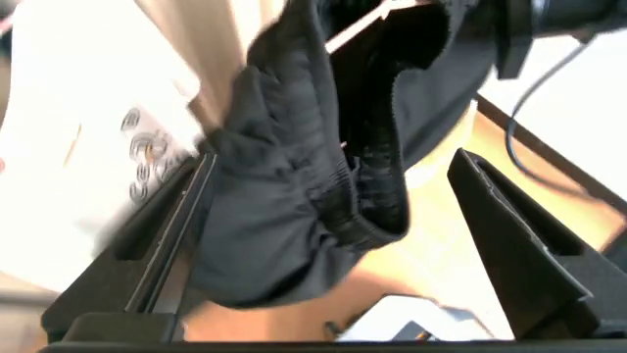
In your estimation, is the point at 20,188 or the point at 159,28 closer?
the point at 20,188

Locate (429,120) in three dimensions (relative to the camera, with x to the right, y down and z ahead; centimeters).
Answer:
(12.8, -6.2, 35.5)

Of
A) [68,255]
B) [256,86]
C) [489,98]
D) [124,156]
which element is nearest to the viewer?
[256,86]

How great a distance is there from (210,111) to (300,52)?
778mm

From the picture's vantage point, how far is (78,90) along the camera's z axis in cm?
42.4

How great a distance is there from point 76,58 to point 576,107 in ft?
5.169

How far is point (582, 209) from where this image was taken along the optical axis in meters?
1.381

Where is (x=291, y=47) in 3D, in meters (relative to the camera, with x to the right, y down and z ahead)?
(-0.013, -0.075, 0.188)

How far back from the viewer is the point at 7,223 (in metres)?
0.328

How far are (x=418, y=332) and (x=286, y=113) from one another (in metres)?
0.978

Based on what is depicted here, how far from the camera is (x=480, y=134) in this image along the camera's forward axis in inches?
60.09

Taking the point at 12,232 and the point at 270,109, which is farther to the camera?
the point at 12,232

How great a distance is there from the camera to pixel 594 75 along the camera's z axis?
113.7 cm

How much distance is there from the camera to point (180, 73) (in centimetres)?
66.4

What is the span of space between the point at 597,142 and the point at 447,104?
1.344m

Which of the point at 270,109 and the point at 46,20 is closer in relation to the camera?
the point at 270,109

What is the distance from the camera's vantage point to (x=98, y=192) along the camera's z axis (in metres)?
0.457

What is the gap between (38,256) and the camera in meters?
0.362

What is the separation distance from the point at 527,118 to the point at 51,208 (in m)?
1.674

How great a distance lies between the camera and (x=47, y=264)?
374 mm

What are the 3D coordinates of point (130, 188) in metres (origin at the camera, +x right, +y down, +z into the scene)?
(-0.306, 0.022, 0.530)

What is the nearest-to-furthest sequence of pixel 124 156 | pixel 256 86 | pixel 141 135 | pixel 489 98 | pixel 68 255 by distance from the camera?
pixel 256 86 < pixel 68 255 < pixel 124 156 < pixel 141 135 < pixel 489 98

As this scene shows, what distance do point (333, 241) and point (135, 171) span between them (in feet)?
1.284
